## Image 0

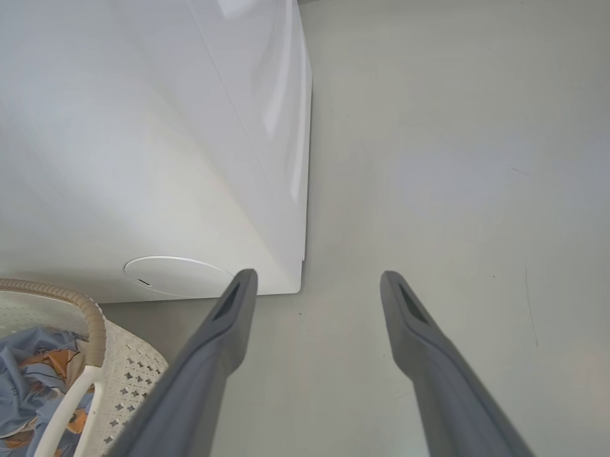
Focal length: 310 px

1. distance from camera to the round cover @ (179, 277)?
326 mm
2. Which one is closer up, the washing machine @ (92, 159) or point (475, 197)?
the washing machine @ (92, 159)
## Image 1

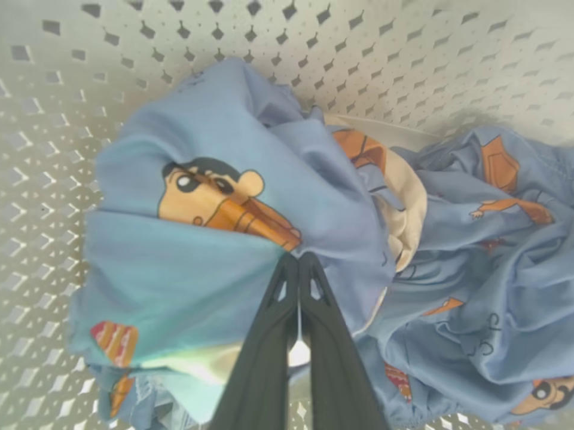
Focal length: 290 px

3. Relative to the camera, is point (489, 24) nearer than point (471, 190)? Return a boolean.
true
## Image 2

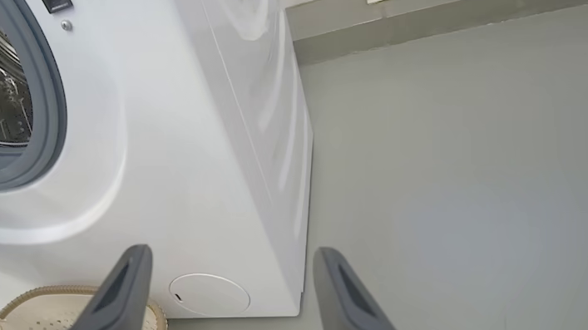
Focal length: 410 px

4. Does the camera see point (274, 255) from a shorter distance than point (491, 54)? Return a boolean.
true
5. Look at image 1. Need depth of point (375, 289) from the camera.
116 mm
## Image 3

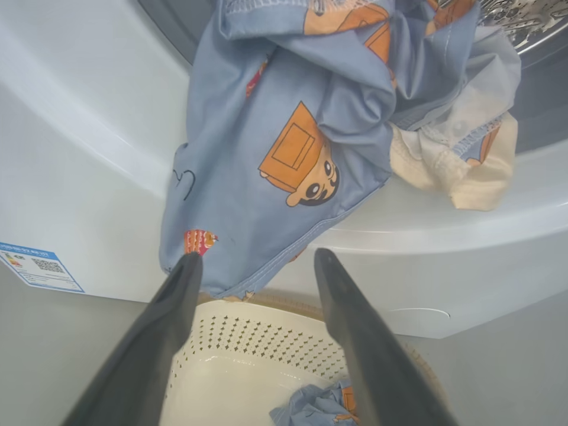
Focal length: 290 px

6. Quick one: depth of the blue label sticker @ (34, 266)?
277 mm
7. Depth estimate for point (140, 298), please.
337 mm
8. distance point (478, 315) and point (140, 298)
421 mm
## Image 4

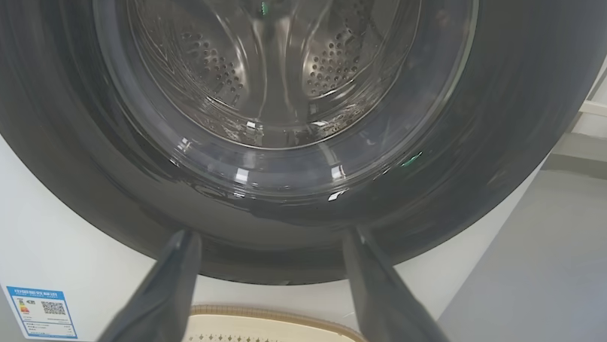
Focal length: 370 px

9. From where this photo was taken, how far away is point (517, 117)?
301 mm
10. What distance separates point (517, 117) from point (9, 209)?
474 mm
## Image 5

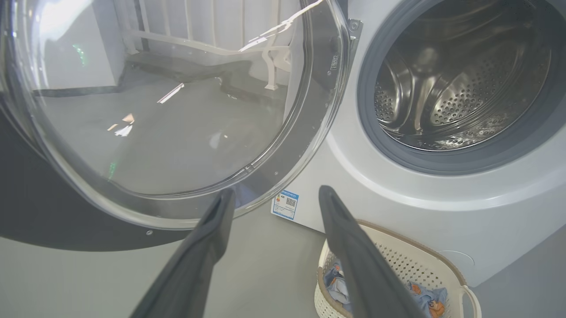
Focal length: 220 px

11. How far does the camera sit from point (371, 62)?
372 mm
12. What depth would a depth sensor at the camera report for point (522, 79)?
547 mm
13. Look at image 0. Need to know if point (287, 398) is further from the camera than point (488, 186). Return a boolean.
false
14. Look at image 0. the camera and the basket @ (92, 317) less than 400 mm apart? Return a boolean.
true
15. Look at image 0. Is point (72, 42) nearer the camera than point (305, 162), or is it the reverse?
point (72, 42)
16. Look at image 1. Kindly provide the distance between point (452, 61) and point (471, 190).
66 mm
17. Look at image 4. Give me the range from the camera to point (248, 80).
369 mm
